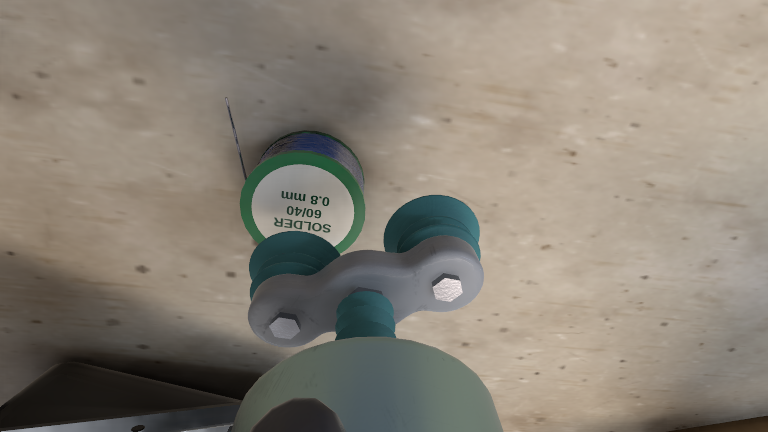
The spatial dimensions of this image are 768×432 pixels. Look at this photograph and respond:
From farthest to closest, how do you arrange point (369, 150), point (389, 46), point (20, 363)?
point (20, 363), point (369, 150), point (389, 46)

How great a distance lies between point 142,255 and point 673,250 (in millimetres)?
306

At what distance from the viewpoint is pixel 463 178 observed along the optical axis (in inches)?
7.86

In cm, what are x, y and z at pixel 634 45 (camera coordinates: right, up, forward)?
(11.3, 7.7, 17.4)

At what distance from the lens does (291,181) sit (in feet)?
0.526

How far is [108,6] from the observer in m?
0.155

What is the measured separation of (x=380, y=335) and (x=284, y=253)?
0.045 m

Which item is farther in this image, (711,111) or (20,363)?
(20,363)

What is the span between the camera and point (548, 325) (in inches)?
9.99

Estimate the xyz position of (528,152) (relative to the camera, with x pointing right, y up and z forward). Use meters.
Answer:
(0.073, 0.032, 0.195)

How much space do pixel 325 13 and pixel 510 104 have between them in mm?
93

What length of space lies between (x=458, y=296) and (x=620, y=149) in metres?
0.143

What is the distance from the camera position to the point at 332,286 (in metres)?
0.107

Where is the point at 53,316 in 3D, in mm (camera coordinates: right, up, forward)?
(-194, -59, 226)

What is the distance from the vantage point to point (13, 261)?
0.680 ft

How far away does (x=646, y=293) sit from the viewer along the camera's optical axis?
24.5 centimetres

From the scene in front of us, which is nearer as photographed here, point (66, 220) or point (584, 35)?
point (584, 35)

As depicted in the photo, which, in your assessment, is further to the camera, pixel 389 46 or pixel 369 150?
pixel 369 150

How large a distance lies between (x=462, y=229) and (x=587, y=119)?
0.389ft

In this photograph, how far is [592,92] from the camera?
18.3 centimetres

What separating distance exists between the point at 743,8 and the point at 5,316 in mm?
411

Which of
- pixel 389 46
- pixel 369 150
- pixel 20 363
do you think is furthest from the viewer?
pixel 20 363

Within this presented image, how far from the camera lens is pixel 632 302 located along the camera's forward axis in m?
0.248
